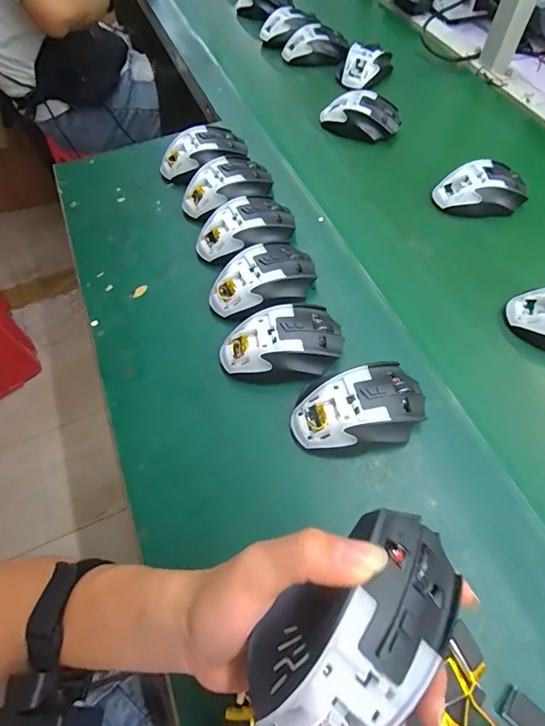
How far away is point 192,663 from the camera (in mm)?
209

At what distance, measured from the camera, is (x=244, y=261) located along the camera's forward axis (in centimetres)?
41.8

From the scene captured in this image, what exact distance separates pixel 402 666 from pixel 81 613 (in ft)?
0.605

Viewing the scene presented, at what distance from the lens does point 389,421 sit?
1.076ft

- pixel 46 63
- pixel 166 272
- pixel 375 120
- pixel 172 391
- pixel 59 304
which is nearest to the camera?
pixel 172 391

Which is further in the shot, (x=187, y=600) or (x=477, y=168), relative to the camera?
(x=477, y=168)

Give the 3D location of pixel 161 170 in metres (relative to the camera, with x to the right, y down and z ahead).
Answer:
(-0.149, -0.262, 0.538)

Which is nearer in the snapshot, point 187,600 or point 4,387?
point 187,600

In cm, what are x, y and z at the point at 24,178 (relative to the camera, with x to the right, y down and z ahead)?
(-93.1, -70.0, 152.1)

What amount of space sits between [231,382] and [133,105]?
878mm

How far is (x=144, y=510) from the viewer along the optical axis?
327 millimetres

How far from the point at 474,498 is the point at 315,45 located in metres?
0.758

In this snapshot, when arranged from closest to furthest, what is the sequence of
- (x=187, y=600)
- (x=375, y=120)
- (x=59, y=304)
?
(x=187, y=600) < (x=375, y=120) < (x=59, y=304)

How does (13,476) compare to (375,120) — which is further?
(13,476)

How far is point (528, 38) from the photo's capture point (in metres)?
0.693

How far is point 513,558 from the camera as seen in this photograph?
30.2 cm

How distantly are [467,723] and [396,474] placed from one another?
0.158 metres

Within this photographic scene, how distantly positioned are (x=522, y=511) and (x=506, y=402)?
0.130 m

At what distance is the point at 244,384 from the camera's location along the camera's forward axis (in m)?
0.387

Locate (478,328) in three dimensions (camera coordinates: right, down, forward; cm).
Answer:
(22.7, -3.8, 42.8)

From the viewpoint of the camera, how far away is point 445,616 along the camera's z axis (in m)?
0.188

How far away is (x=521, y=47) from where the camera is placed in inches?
27.09

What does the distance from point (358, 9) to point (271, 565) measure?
122.1cm
